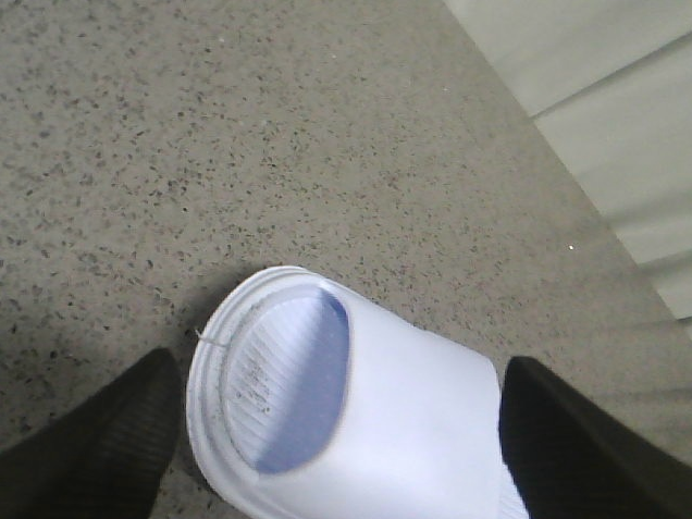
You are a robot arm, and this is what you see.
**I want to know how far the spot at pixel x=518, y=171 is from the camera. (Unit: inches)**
18.7

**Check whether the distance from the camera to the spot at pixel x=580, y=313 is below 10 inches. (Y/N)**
N

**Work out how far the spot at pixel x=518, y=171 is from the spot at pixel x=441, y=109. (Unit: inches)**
4.5

